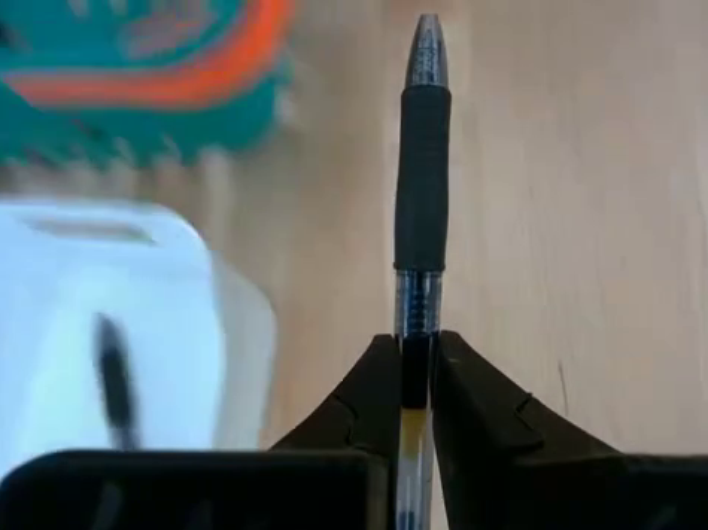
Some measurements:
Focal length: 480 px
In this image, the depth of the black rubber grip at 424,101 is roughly 90 millimeters.
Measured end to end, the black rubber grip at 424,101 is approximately 34 millimeters.
